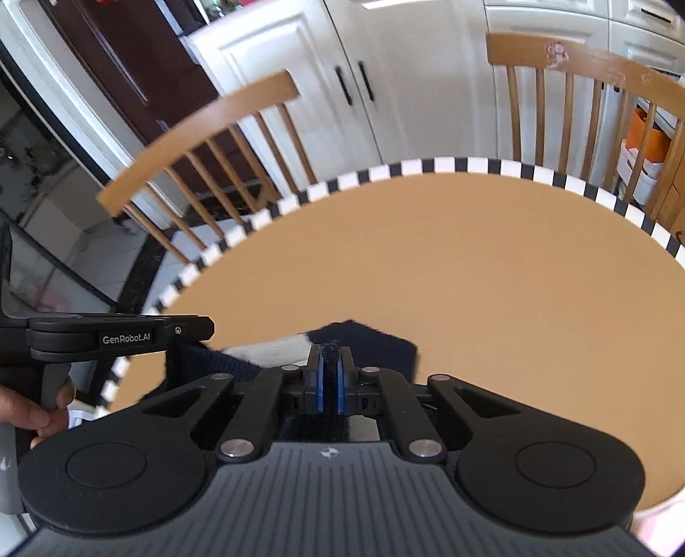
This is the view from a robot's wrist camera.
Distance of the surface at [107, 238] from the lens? 226.7 centimeters
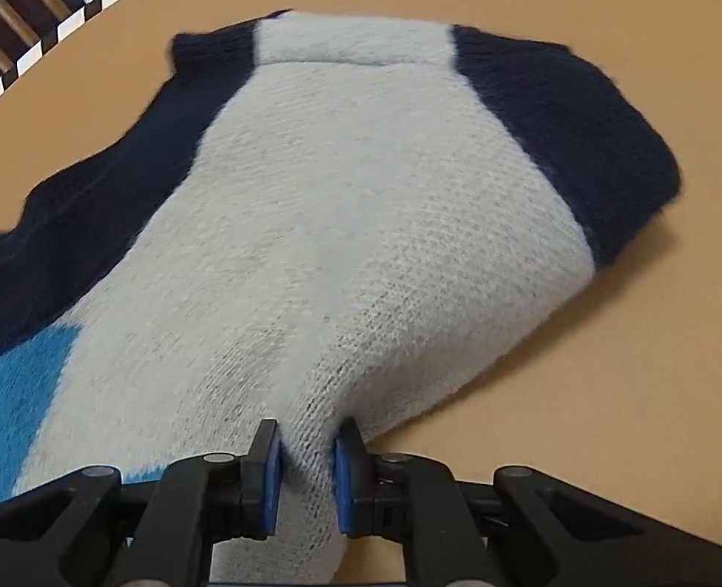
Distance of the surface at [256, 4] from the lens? 29.1 centimeters
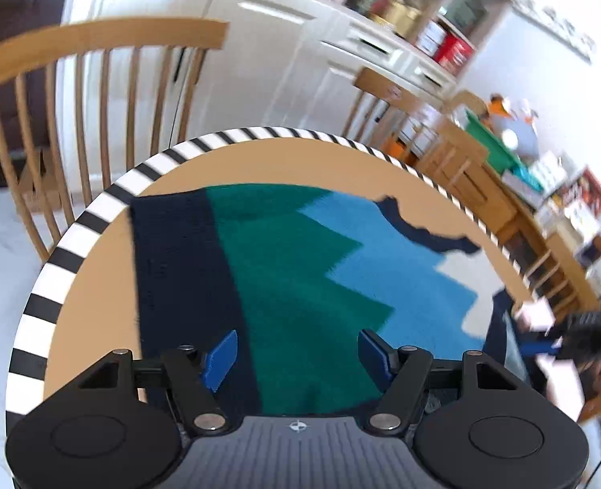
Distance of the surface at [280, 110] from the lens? 109.7 centimeters
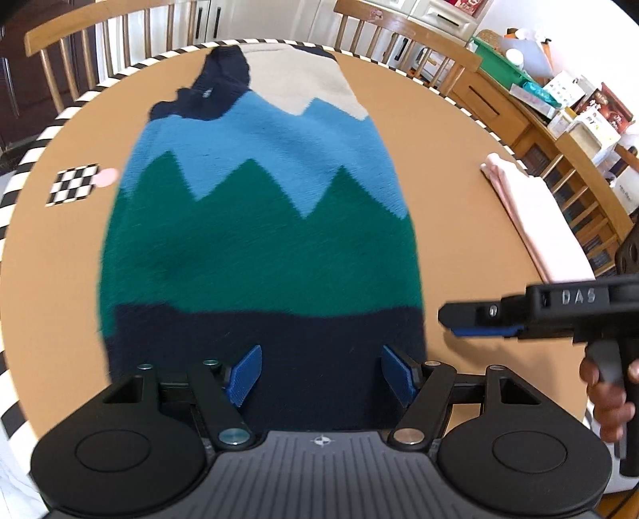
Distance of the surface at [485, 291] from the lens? 30.0 centimeters
